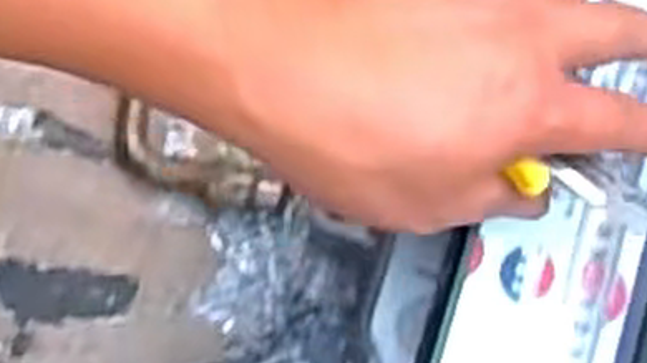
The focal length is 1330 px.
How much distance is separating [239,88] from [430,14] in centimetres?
7.8

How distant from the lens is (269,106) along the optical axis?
407 millimetres

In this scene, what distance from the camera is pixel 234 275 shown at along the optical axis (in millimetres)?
630

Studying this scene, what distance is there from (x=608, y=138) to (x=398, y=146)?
0.088 meters

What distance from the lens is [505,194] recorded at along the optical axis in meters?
0.491

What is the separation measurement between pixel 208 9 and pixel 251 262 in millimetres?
253

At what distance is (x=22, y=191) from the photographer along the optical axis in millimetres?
636

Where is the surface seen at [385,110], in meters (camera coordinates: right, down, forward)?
(0.020, -0.023, 0.424)

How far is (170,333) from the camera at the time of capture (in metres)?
0.625

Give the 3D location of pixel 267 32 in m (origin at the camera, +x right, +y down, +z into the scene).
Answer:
(-0.017, -0.046, 0.406)

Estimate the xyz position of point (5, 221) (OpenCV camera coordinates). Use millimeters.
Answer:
(-150, 19, 633)

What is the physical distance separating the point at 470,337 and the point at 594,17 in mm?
135

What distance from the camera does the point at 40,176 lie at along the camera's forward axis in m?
0.638

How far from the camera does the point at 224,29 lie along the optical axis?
397mm

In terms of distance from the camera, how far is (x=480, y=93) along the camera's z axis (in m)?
0.437

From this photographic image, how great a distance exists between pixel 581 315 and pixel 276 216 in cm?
16.9

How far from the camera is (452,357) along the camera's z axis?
52.3 centimetres
